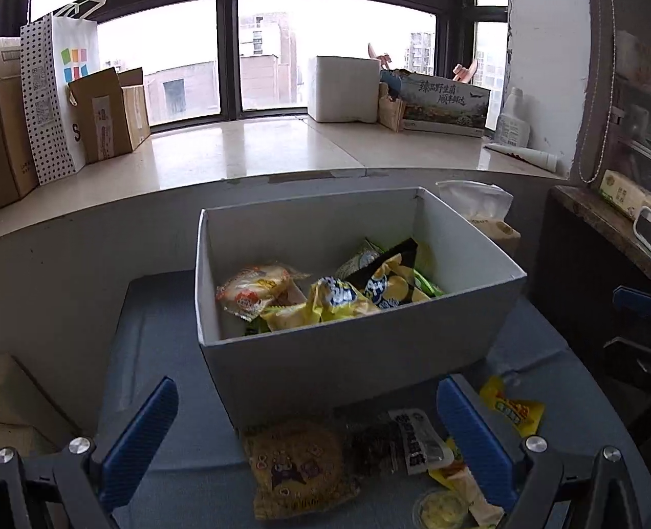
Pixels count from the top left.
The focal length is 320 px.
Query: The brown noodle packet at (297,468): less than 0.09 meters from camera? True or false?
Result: false
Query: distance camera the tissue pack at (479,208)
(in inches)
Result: Roughly 16.2 inches from the viewpoint.
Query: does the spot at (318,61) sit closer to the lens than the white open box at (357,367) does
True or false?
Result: false
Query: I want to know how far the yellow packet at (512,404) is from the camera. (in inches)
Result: Roughly 9.5 inches.
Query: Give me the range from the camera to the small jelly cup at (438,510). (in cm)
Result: It's 18.4 centimeters away.
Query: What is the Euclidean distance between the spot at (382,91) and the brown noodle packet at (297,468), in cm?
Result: I get 80.1 centimeters.
